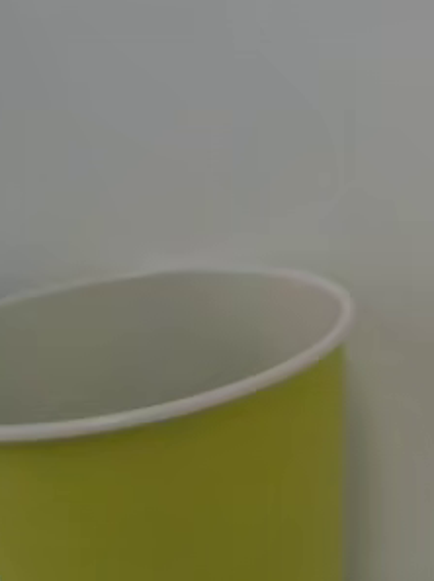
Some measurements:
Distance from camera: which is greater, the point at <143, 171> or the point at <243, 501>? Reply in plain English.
The point at <143, 171> is deeper.
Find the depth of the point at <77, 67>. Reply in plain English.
The point at <77, 67> sits about 42.8 centimeters away.
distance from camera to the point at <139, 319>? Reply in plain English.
Somewhere near 43.8 centimeters.
